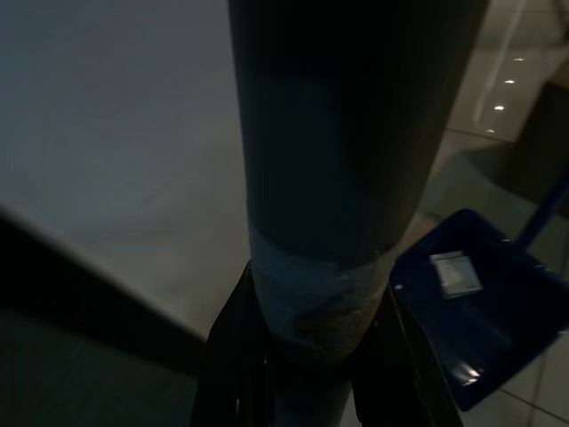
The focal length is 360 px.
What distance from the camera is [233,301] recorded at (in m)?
0.073

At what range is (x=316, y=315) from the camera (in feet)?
0.194

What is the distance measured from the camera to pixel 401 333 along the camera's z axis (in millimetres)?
68

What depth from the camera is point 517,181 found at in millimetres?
804

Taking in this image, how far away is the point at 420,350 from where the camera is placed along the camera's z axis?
0.217 ft

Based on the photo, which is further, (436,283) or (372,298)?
(436,283)

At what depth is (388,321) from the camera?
0.069 metres

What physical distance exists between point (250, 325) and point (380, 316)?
0.082 feet

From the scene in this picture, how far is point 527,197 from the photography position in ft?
2.653

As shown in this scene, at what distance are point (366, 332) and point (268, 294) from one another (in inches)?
0.85

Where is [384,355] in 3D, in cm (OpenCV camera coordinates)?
(1.7, 2.5, 6.4)

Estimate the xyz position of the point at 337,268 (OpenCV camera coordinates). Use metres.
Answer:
(0.007, 0.008, 0.054)

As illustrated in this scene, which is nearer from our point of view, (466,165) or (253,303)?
(253,303)

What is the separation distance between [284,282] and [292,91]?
2.9 cm

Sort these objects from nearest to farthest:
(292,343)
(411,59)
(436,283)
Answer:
1. (411,59)
2. (292,343)
3. (436,283)

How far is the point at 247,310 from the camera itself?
0.228 ft

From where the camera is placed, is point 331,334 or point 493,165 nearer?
point 331,334

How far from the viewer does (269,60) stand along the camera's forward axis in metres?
0.045

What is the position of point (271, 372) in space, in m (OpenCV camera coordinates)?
(-0.003, 0.029, 0.065)

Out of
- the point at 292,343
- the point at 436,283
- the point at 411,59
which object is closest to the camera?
the point at 411,59

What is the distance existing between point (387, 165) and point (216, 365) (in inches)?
1.78
